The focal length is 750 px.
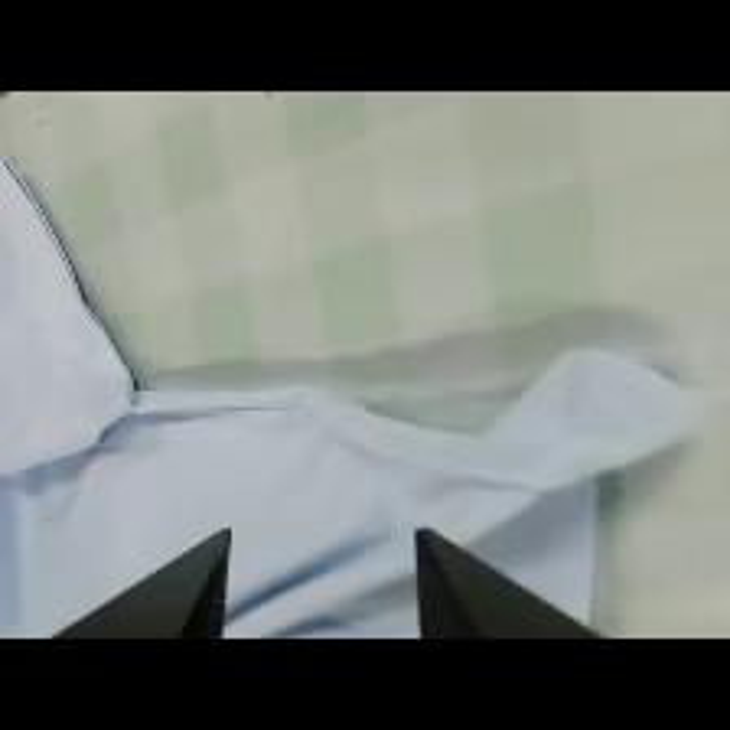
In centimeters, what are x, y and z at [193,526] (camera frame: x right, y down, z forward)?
(-6.9, 6.8, 42.0)

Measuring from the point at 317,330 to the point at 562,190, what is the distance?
0.401 feet

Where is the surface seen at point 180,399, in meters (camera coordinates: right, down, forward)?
(-0.073, -0.004, 0.401)

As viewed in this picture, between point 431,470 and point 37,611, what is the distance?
36.9 centimetres

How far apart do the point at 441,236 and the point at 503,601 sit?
177 millimetres

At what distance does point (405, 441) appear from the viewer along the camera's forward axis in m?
0.316

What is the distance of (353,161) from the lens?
30.6cm

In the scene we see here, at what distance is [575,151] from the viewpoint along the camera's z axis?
0.253 m

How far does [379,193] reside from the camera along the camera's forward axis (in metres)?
0.302

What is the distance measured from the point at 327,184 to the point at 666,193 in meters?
0.134

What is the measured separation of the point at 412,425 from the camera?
317 millimetres

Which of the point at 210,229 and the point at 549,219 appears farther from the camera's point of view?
the point at 210,229

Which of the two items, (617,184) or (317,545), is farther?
(317,545)

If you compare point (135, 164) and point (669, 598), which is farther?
point (135, 164)

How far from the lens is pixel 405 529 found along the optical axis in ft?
1.080

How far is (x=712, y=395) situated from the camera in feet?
0.808

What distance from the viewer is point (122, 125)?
0.385 m

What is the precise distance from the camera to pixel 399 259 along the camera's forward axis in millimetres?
303

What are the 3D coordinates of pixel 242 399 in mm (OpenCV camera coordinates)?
(-37, -3, 373)

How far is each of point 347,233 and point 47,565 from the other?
347 mm
